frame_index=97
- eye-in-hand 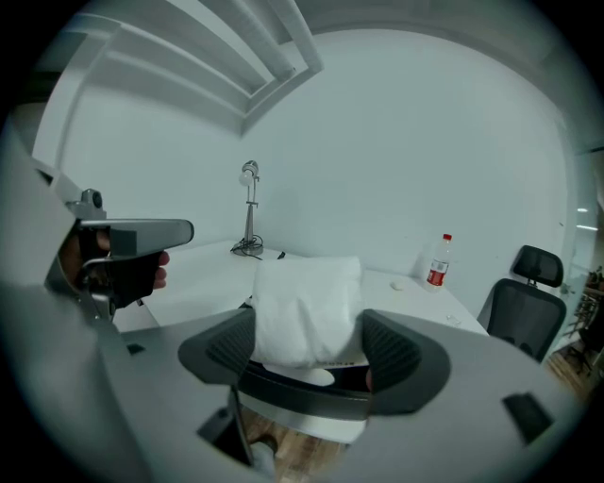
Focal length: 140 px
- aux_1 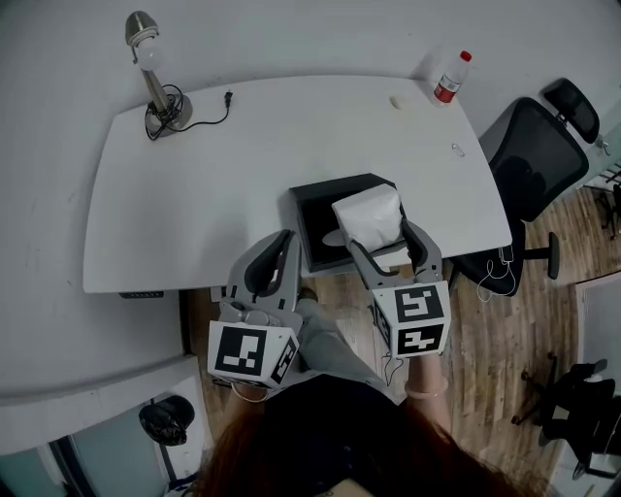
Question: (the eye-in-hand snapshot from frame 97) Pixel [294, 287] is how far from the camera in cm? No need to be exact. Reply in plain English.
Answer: It's about 9cm away.

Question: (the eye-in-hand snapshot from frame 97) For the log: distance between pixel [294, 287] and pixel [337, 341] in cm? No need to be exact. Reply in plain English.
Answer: Straight line: 4cm.

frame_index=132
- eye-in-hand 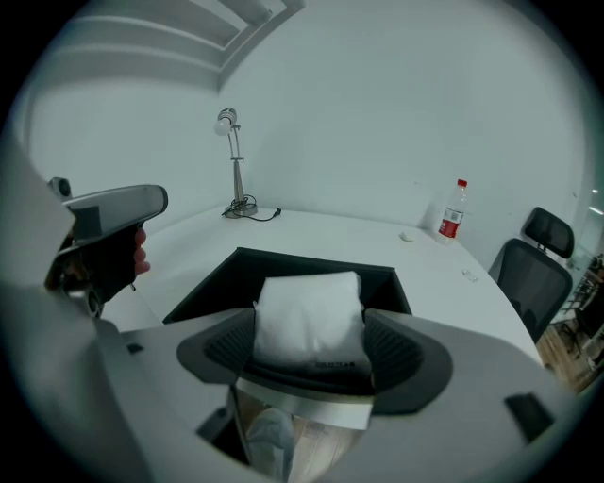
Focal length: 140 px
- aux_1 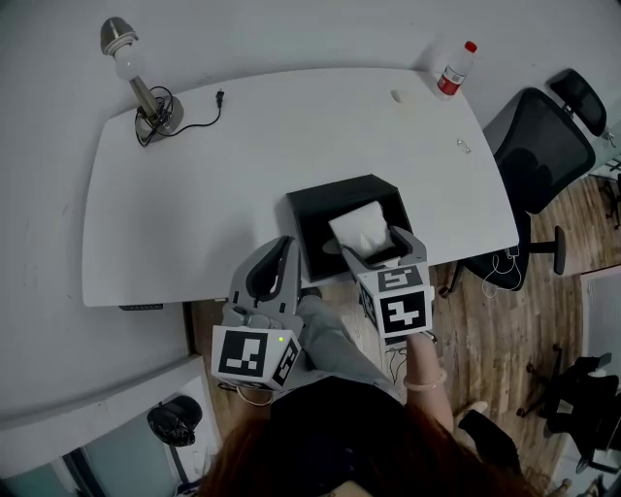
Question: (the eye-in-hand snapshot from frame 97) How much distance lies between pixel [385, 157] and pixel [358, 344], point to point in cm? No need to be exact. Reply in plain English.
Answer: roughly 70cm

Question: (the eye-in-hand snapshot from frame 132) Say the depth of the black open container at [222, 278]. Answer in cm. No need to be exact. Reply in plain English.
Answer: I'd say 15cm.

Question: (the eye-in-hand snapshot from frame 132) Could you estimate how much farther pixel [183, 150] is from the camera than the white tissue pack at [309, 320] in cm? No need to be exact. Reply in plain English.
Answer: Pixel [183, 150] sits 43cm further back.

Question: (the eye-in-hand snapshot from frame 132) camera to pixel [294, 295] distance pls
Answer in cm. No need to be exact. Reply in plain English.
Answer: Around 9cm.

